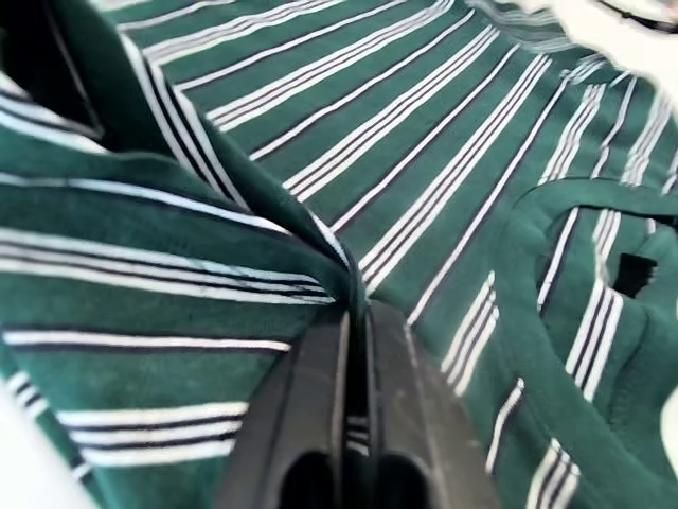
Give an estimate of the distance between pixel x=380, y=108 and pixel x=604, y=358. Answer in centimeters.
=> The distance is about 14.9 cm.
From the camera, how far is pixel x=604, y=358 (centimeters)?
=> It's about 11.7 cm away.
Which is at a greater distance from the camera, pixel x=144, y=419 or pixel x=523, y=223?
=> I'd go with pixel x=523, y=223.
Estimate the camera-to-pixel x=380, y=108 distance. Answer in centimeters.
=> The depth is 16.7 cm.
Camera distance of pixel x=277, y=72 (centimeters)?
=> Estimated at 16.1 cm.
